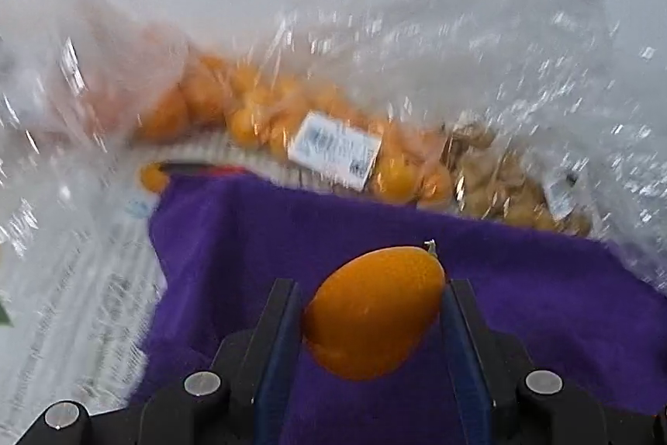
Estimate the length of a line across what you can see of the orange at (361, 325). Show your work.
Physical span ≈ 3.9 cm
Opposite edges: (331, 371), (415, 246)
Span in the image = √((415 - 331)² + (371 - 246)²) = 151 px
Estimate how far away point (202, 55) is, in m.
0.35
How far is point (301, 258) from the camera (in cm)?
25.3
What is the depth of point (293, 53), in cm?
34.4
